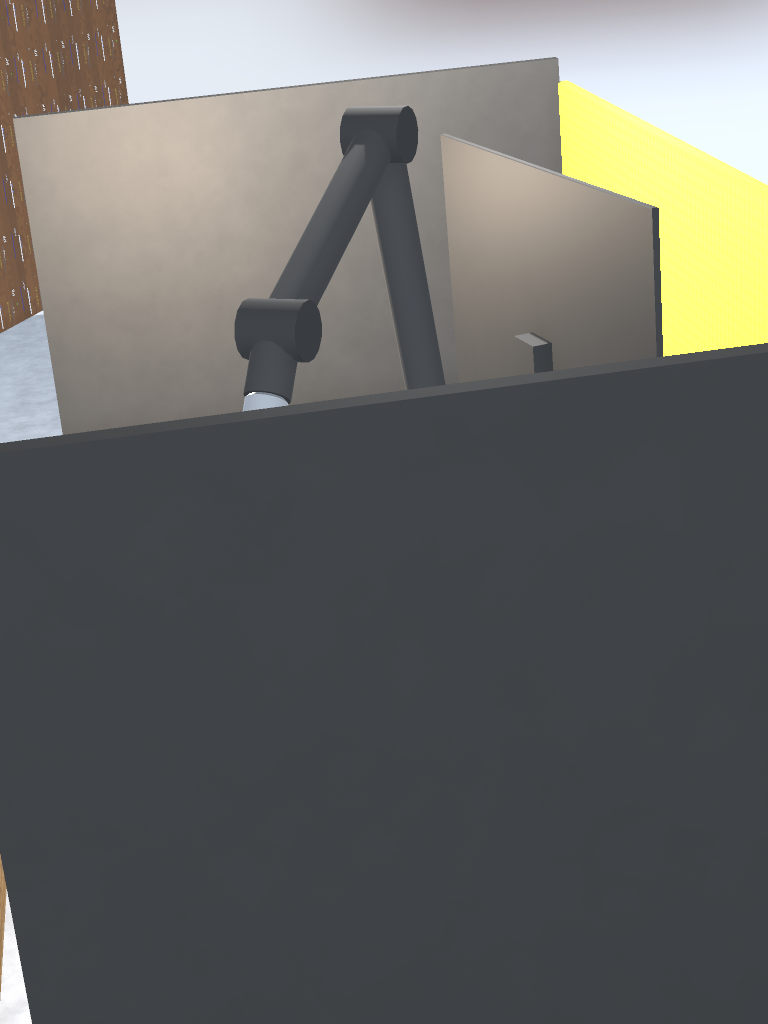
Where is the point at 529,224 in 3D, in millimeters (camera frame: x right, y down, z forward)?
(174, -344, 2198)

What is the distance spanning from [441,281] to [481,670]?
5.716ft

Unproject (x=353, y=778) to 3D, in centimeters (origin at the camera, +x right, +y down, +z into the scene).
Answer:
(-2.1, 18.6, 128.4)

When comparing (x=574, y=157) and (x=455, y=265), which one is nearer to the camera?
(x=455, y=265)

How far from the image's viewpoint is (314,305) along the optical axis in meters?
1.787

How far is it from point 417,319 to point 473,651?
856 millimetres

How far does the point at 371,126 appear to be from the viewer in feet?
6.348

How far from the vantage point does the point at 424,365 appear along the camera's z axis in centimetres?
209.3

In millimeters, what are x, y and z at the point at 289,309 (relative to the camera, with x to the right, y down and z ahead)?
(-90, -194, 1761)

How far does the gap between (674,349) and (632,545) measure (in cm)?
122.4

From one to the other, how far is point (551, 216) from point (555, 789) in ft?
3.237

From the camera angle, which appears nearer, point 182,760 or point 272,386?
point 182,760

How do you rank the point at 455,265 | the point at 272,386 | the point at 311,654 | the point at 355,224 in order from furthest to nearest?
the point at 455,265 → the point at 355,224 → the point at 272,386 → the point at 311,654

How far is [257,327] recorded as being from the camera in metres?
1.767

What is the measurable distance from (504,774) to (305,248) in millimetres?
711

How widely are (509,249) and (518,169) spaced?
0.113m

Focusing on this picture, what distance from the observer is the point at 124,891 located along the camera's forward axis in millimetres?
1286

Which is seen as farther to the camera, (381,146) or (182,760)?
(381,146)

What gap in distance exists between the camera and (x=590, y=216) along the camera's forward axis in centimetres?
203.8

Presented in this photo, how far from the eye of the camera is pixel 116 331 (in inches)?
113.76

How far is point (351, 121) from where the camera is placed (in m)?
1.946

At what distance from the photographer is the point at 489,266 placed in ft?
7.684

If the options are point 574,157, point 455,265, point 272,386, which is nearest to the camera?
point 272,386
